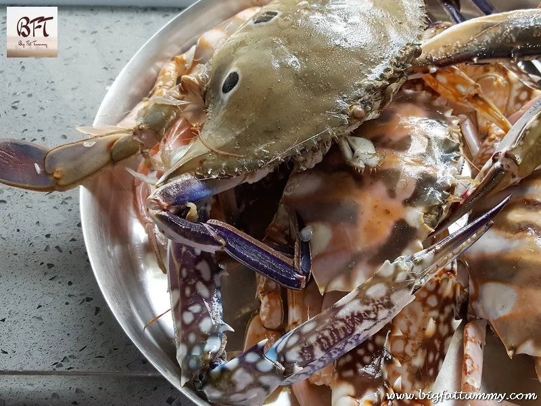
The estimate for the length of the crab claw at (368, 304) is 93 millimetres.
